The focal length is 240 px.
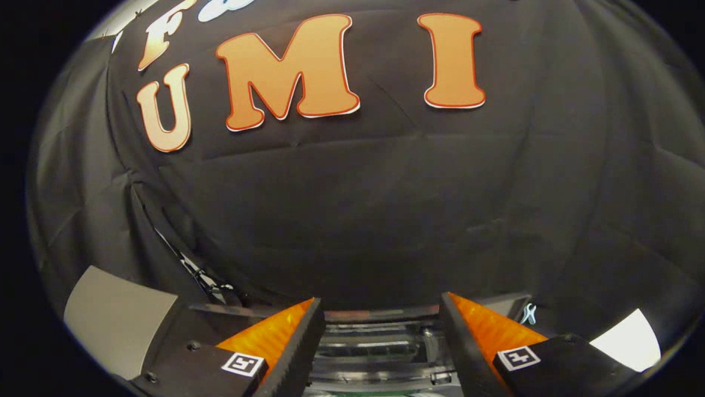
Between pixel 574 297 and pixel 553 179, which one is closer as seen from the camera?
pixel 553 179

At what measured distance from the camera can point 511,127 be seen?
548 mm

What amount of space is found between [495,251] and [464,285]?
0.209 m

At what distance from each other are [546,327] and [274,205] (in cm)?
142.4

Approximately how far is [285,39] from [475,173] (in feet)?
2.223

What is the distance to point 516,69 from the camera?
464mm

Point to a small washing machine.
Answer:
(374, 363)

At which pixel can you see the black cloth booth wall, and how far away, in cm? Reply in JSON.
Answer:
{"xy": [380, 211], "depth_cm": 71.3}

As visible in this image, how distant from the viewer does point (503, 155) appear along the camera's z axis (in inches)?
23.18

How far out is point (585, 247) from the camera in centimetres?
59.1

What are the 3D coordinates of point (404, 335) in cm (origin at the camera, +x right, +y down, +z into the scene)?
(4.6, 15.1, 19.8)

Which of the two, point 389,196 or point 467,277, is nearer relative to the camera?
point 389,196

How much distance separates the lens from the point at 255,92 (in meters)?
0.573

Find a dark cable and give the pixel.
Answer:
[194, 271]

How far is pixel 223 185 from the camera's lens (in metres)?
0.743

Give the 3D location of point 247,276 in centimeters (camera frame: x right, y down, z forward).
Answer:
(-49.2, 40.2, 100.8)

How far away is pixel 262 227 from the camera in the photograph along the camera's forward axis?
0.810m

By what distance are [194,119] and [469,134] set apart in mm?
830

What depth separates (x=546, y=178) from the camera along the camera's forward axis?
0.588 m

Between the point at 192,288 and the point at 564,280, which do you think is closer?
the point at 564,280

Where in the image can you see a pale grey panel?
(115, 318)
